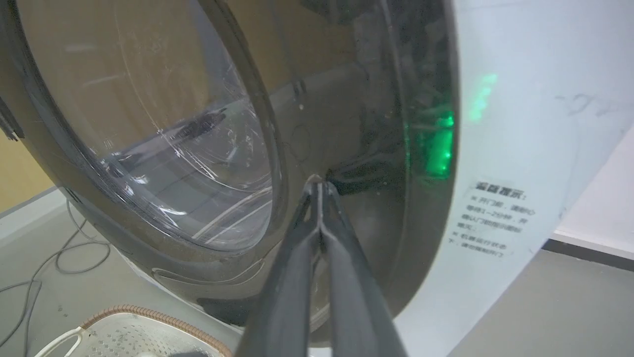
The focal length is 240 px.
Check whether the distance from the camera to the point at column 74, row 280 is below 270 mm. No.
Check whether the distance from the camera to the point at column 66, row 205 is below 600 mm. No.
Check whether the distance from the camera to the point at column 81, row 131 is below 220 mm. No.
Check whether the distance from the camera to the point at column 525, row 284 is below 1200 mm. Yes.
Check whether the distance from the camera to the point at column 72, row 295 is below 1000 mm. Yes.
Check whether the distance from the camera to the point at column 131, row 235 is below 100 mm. No.
